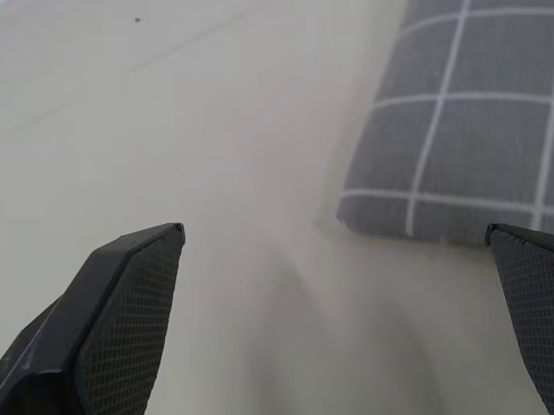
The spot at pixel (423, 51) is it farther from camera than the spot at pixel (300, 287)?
Yes.
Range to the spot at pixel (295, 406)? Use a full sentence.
From the lens, the spot at pixel (295, 406) is about 120 mm away.
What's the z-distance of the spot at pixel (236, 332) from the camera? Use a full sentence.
The z-distance from the camera to the spot at pixel (236, 332) is 138 mm.
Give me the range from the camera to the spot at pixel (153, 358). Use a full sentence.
Along the camera's viewing axis, the spot at pixel (153, 358) is 83 mm out.
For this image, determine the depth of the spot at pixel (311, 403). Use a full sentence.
Looking through the camera, the spot at pixel (311, 403) is about 119 mm away.
